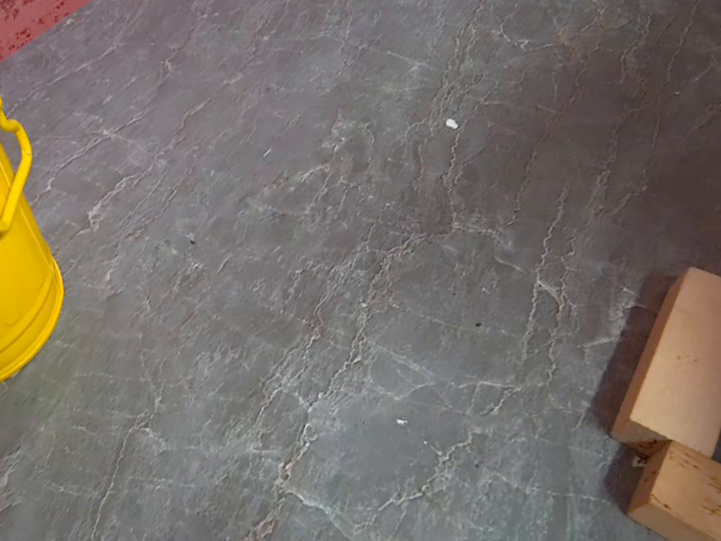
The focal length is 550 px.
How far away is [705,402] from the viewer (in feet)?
0.757

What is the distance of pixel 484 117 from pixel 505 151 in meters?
0.026

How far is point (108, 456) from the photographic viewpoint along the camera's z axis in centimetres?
19.9

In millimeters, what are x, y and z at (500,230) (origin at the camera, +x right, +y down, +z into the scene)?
(59, -15, 293)

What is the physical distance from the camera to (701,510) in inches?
8.12

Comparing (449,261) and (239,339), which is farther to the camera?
(449,261)

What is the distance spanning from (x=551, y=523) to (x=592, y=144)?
19.1 cm

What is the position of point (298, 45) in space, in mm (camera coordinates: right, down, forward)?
(-43, -131, 377)

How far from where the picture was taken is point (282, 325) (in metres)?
0.247

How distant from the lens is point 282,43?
37.8cm

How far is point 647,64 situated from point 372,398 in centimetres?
25.1

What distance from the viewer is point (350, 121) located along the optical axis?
0.335 meters

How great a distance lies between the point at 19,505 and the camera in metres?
0.181

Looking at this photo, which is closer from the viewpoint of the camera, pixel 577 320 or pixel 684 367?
pixel 684 367

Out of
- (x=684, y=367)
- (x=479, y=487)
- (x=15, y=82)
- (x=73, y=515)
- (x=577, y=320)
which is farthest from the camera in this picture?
(x=15, y=82)

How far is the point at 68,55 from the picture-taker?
1.182 feet

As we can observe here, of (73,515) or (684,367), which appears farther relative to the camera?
(684,367)

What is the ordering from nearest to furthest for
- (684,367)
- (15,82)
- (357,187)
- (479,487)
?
1. (479,487)
2. (684,367)
3. (357,187)
4. (15,82)

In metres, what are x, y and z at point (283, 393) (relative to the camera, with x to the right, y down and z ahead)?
(-0.032, 0.047, 0.227)

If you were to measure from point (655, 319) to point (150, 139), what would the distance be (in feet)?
0.839

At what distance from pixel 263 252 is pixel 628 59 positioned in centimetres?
23.3

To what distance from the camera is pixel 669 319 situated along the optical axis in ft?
0.827

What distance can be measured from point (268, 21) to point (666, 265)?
0.265 metres
